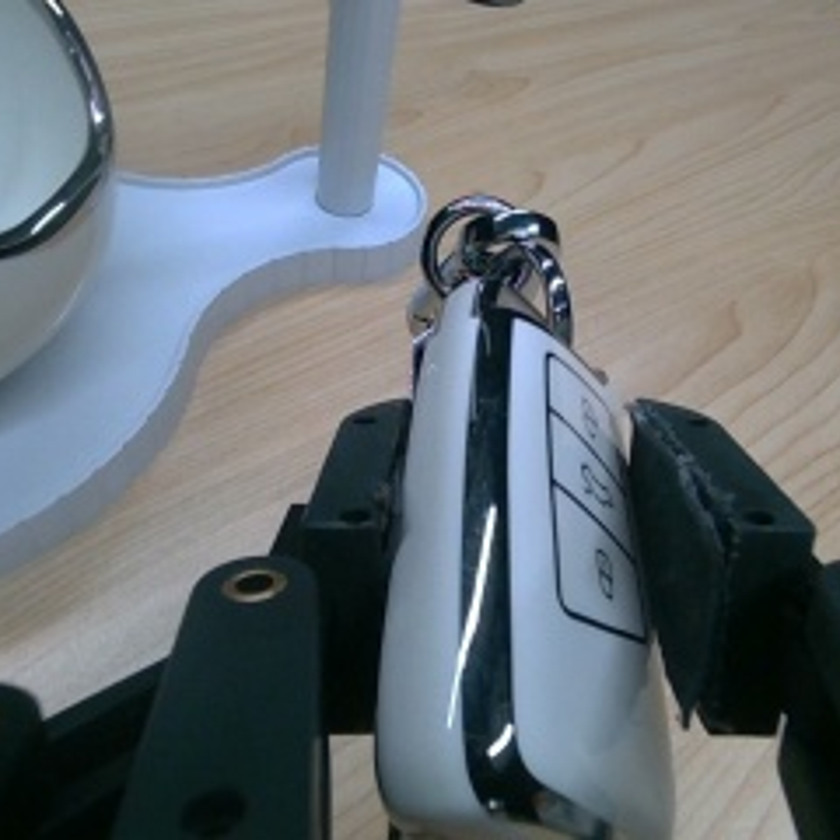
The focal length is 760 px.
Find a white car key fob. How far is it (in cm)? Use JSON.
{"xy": [519, 561], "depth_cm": 7.7}
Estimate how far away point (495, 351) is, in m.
0.098
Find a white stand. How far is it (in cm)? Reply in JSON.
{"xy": [57, 435], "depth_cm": 18.9}
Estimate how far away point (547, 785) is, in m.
0.065
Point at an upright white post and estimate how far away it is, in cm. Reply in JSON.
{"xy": [355, 96], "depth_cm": 22.9}
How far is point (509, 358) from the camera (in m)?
0.096
